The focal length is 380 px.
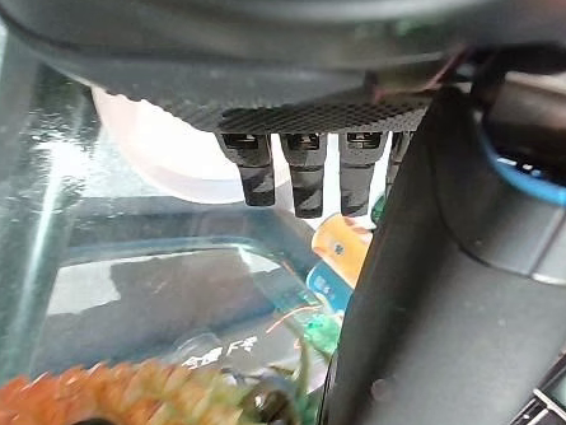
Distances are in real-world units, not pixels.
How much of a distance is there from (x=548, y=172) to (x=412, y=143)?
0.020m

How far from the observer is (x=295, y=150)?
0.141 m

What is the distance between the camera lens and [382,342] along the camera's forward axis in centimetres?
6.3

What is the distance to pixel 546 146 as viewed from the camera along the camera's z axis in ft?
0.167

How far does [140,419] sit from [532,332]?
122 mm

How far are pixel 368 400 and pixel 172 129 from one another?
23.4cm

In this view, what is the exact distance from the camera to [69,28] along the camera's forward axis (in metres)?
0.057

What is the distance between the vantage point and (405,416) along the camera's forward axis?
0.221 feet

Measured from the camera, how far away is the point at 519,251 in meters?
0.046

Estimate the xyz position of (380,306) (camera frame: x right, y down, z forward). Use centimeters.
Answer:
(1.6, 1.6, 6.3)

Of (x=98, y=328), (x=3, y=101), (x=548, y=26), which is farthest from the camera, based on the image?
(x=98, y=328)

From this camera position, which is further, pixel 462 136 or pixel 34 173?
pixel 34 173

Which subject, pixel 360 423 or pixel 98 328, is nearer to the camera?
pixel 360 423

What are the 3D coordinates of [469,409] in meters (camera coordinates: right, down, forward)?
(0.033, 0.035, 0.062)

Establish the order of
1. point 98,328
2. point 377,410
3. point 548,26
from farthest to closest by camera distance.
point 98,328, point 377,410, point 548,26

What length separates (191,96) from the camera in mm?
67

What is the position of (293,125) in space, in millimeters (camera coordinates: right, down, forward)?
(3, -21, 94)

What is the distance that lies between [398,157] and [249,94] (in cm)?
8.2

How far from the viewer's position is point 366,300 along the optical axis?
0.221 feet

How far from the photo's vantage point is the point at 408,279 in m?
0.056

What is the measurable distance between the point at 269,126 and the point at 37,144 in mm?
206

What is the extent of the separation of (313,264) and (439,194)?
17.87 inches

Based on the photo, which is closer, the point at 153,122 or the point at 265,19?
the point at 265,19
